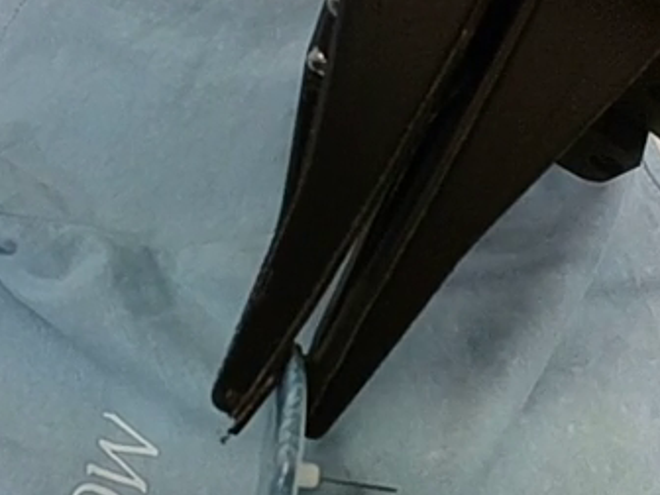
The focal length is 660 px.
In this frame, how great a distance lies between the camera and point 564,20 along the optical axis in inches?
3.12

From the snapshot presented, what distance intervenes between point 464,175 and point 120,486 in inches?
4.35

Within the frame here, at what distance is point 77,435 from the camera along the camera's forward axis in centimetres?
14.8

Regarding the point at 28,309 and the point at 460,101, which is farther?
the point at 28,309

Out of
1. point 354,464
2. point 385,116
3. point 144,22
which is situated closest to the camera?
point 385,116

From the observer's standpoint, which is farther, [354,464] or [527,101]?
[354,464]

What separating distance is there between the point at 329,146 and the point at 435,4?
2.2 cm

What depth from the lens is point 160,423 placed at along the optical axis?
0.150 metres

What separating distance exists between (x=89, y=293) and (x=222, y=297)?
33mm

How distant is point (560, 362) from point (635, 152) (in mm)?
56

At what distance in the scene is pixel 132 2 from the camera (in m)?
0.215

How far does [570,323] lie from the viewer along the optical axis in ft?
0.534

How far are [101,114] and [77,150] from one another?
0.56 inches

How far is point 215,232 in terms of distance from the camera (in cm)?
17.4

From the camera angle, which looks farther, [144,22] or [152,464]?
[144,22]

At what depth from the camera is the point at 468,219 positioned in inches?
3.27

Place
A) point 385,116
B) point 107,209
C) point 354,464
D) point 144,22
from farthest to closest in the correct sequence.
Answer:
point 144,22
point 107,209
point 354,464
point 385,116

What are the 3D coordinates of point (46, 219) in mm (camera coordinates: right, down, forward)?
(-72, -7, 158)

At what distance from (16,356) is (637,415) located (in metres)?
0.159

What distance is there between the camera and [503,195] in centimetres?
8.3

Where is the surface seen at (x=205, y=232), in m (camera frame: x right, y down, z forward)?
(-0.033, -0.004, 0.174)

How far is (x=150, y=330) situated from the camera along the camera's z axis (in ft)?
0.520

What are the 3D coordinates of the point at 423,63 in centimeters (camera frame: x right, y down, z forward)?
(1.2, -2.3, 7.9)
